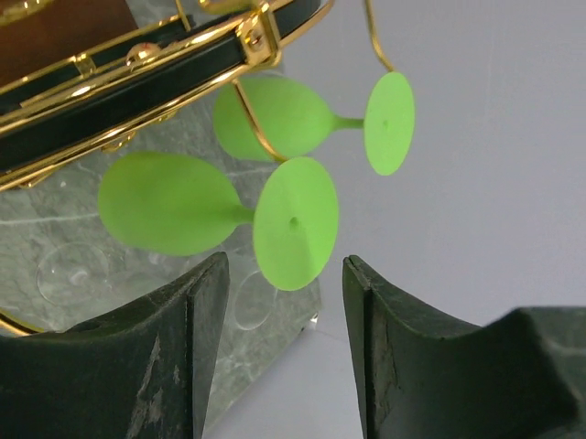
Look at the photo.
(1) Is the spot at pixel (128, 149) or the spot at pixel (356, 422) the nearer one?
Solution: the spot at pixel (128, 149)
(2) Report the point-to-point distance between the spot at pixel (142, 194) and the spot at pixel (92, 75).
Solution: about 15.5 cm
(3) What's the depth of the spot at pixel (349, 381) in this frame?
Solution: about 66.2 cm
(4) How long would a straight line from the spot at pixel (356, 422) to the spot at pixel (128, 149) be?
Solution: about 53.9 cm
(5) For this image, determine the depth of the spot at pixel (92, 75).
Solution: about 32.0 cm
(6) At what distance from the camera does the spot at pixel (230, 170) appear?
Solution: about 51.3 cm
